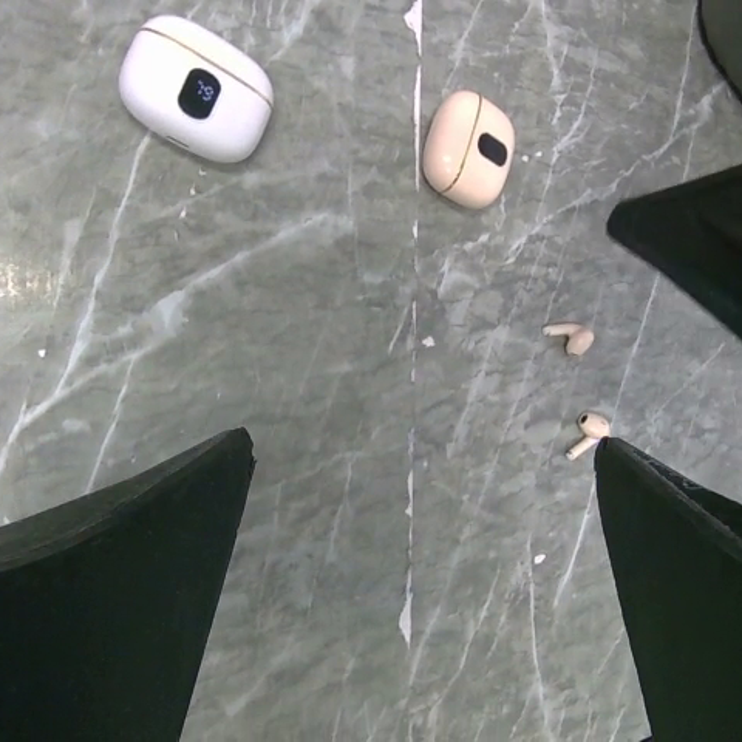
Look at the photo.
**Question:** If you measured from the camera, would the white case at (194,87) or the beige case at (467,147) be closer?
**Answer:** The white case

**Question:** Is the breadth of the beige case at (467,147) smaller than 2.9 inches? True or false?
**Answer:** True

